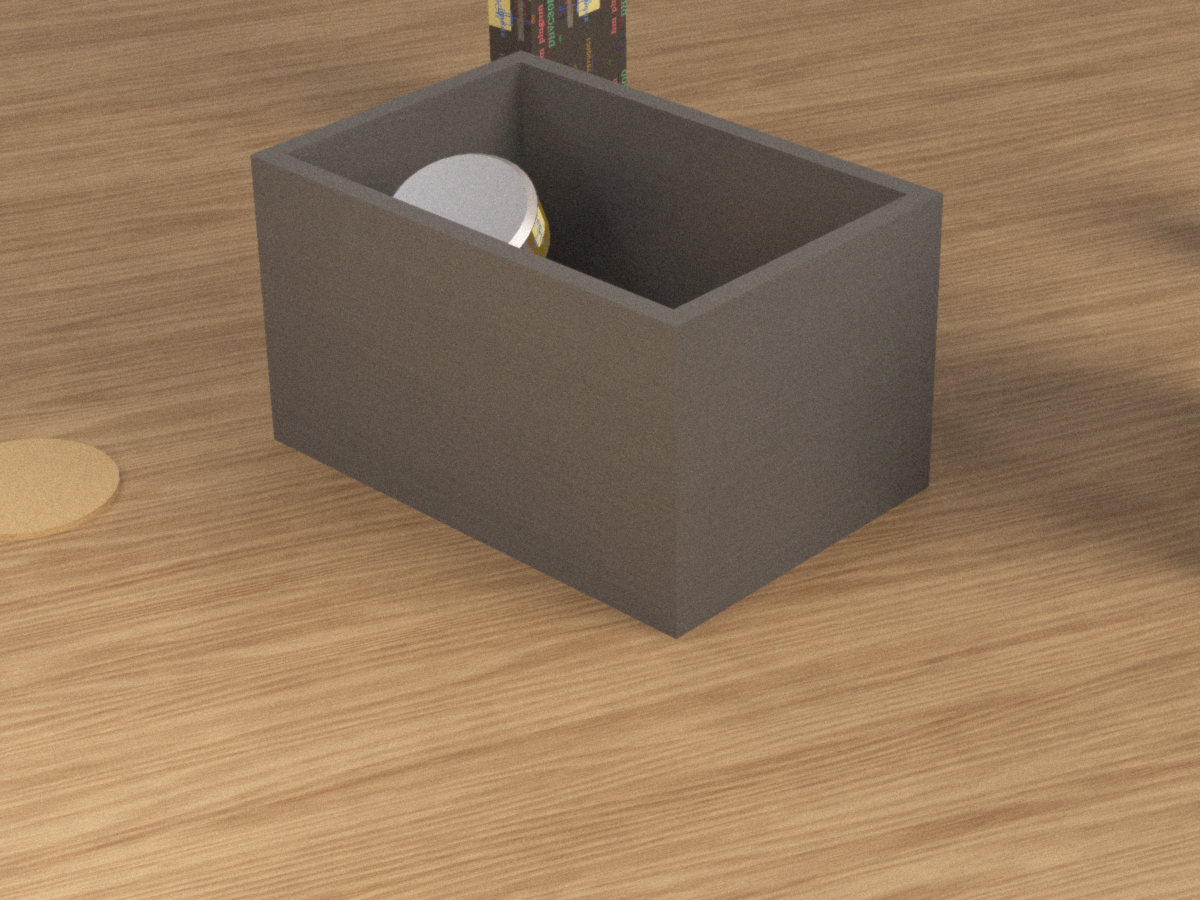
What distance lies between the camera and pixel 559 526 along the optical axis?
137.5 centimetres

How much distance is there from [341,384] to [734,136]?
0.805 feet

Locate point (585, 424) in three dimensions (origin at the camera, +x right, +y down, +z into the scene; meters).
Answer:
(-0.007, -0.012, 1.332)

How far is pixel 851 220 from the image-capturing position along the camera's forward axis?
1419mm

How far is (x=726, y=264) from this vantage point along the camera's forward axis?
149.6 centimetres

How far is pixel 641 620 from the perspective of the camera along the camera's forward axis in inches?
53.43

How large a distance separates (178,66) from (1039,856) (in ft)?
3.51

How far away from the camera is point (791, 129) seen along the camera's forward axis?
189.9 centimetres

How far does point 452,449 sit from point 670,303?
188 mm

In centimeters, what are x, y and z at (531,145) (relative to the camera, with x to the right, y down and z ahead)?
(-3.9, -17.3, 157.2)

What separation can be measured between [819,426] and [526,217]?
18.8 cm

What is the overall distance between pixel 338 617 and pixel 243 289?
1.260 ft

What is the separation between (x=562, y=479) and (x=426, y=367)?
0.328 feet

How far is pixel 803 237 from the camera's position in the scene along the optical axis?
4.750 feet

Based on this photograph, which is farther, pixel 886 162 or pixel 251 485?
pixel 886 162

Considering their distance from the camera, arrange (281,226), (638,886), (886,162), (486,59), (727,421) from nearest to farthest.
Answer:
(638,886) < (727,421) < (281,226) < (886,162) < (486,59)

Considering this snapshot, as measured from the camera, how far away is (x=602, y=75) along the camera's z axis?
6.026 ft

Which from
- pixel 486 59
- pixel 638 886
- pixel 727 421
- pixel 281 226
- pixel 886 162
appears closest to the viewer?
pixel 638 886

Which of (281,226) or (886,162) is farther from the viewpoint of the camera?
(886,162)

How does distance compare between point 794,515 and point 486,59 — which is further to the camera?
point 486,59

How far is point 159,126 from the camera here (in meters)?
1.92

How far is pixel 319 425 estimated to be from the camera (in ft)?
4.89

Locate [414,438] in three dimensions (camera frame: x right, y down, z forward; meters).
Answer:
(-0.096, -0.006, 1.434)
